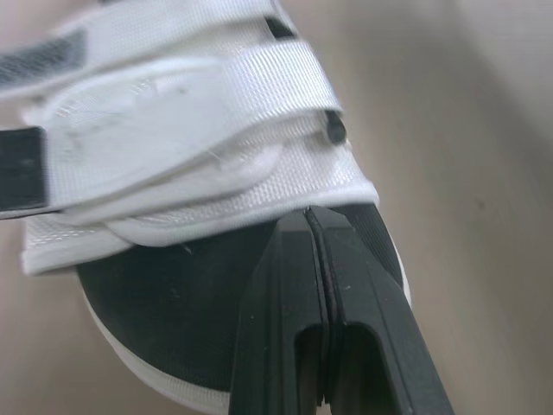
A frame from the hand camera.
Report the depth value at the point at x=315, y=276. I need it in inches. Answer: 2.5
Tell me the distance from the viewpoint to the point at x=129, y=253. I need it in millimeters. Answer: 107
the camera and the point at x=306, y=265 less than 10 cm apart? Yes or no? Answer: yes
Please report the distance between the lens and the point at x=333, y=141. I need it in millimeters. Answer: 107
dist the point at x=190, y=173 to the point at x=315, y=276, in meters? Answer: 0.048
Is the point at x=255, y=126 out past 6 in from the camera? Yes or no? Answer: no
